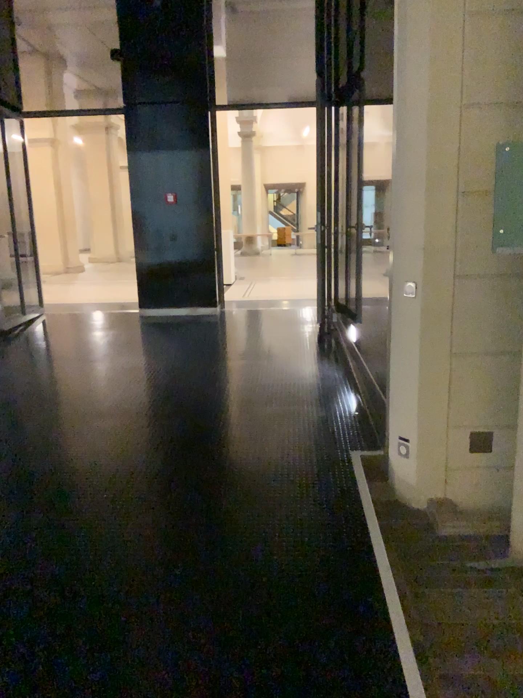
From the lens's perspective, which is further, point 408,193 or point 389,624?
point 408,193

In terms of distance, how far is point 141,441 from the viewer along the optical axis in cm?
372

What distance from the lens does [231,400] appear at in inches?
172

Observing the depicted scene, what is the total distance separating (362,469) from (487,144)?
1830 mm

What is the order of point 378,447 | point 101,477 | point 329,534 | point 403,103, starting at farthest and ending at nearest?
point 378,447, point 101,477, point 403,103, point 329,534

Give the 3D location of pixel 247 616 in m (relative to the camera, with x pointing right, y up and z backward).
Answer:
(-0.06, -1.01, -2.19)

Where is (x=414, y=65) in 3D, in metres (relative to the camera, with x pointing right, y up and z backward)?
(0.73, 1.35, -2.81)

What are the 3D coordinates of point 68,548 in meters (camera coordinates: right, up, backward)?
(-0.88, -0.91, -2.63)

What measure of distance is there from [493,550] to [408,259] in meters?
1.47

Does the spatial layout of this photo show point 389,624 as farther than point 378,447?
No

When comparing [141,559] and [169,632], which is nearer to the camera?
[169,632]

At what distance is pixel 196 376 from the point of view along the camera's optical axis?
493cm

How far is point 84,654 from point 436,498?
1.94 meters

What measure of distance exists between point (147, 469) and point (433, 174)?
87.3 inches

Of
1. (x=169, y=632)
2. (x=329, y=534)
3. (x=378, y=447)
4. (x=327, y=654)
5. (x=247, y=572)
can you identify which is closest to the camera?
(x=327, y=654)

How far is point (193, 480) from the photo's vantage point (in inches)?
128

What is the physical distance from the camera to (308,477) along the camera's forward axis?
3.24m

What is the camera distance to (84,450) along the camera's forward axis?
3617 mm

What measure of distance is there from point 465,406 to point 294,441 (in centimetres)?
110

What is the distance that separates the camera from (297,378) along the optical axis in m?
4.77

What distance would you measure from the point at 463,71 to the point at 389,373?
1575mm

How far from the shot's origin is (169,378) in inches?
192

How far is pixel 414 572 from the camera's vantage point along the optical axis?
8.50ft
